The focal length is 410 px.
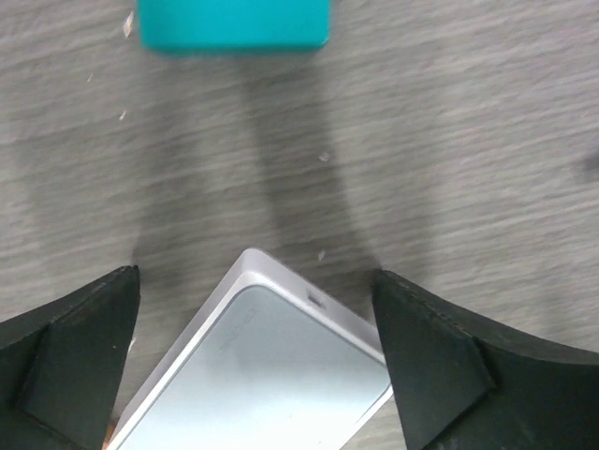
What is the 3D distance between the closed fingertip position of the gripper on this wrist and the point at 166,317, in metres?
0.039

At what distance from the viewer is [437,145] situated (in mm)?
142

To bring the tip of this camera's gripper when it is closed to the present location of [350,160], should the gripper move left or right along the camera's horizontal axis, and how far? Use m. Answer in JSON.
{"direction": "right", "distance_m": 0.034}

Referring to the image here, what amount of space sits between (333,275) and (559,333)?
9.4cm

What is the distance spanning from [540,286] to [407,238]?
2.21 inches

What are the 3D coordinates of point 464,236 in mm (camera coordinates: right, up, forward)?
(59, -4, 152)

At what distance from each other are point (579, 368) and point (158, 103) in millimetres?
126

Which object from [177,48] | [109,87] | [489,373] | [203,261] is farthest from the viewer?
[203,261]

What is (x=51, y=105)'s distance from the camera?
12.7 centimetres

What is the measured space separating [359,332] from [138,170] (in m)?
0.095

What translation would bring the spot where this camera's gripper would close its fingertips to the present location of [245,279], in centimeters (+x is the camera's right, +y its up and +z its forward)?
(0.0, 0.2, -2.5)

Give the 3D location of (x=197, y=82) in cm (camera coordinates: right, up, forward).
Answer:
(-3.3, 4.6, 12.9)

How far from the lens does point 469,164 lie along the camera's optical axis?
144mm

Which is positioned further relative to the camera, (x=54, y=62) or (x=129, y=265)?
(x=129, y=265)

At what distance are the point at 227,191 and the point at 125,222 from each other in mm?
39

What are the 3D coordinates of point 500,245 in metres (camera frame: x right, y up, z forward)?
(0.073, -0.007, 0.154)

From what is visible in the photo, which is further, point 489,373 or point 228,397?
point 228,397

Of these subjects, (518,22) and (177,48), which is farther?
(518,22)

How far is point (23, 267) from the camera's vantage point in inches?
5.58

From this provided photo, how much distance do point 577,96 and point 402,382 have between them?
0.109 m

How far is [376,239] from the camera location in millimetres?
150

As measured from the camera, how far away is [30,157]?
13.1cm

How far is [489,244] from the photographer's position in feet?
0.505

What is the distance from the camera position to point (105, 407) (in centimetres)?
11.2

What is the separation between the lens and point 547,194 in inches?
5.91

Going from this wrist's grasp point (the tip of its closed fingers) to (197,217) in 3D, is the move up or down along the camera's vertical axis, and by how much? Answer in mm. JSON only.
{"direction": "up", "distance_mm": 22}

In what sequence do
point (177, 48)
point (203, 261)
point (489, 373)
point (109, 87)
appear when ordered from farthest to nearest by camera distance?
point (203, 261), point (109, 87), point (177, 48), point (489, 373)
